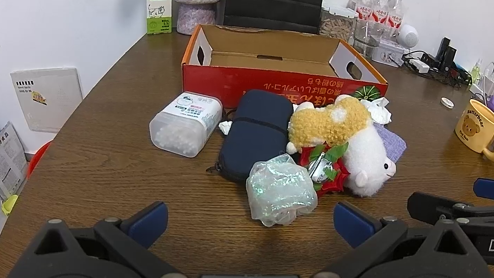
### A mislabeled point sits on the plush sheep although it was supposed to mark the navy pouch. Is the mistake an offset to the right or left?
right

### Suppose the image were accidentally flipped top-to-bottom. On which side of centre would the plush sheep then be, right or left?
right

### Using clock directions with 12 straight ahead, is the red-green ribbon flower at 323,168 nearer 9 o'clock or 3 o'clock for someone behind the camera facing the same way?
3 o'clock

